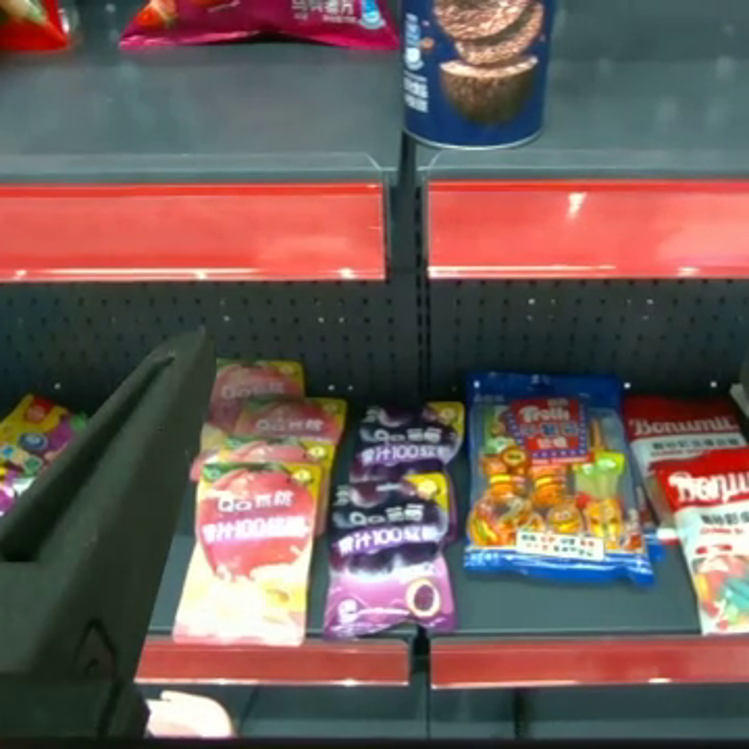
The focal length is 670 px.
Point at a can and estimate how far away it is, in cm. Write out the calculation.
Pixel: (477, 40)
Edge pixels: (404, 74), (546, 74)
Span in the image = 546 - 404 = 142 px
True span ≈ 6.1 cm
Distance = focal length · true span / span in the image = 670 · 6.1 / 142 = 28.8 cm
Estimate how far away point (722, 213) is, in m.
0.277
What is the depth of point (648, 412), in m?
0.730
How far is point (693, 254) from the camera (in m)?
0.284
